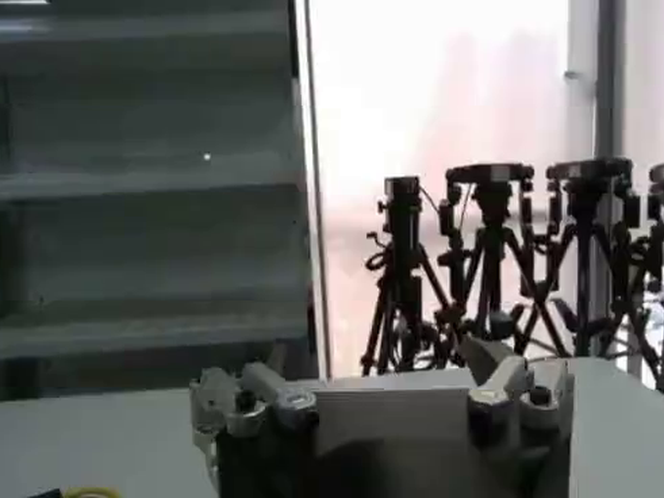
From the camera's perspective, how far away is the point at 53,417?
0.542m

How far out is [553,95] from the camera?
1597 mm

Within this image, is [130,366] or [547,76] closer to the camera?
[130,366]

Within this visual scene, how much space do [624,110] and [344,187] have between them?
1058 mm

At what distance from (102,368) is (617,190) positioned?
5.085 feet

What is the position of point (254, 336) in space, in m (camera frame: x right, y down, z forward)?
(-0.178, 0.204, 1.060)

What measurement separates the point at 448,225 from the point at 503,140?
65.1 centimetres

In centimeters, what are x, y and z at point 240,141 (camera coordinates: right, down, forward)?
(-28.2, -33.3, 142.4)

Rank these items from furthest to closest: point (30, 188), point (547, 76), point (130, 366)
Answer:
point (547, 76), point (130, 366), point (30, 188)

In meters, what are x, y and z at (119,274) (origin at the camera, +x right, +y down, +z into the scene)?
(-0.647, 0.077, 1.421)

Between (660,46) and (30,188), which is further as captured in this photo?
(660,46)

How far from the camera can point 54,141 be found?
4.678 feet

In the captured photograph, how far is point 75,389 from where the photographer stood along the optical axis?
1424 mm

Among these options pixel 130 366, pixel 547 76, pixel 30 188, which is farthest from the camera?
pixel 547 76

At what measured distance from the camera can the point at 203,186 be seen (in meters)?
1.044

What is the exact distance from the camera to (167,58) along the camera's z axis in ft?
4.076

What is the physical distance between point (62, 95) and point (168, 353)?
33.08 inches

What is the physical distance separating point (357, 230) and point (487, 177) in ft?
1.791

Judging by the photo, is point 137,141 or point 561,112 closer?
point 137,141

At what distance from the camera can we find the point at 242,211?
1.397m

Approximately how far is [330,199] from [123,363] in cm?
84.1

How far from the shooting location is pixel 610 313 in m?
1.217

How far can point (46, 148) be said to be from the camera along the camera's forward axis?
1.427 m
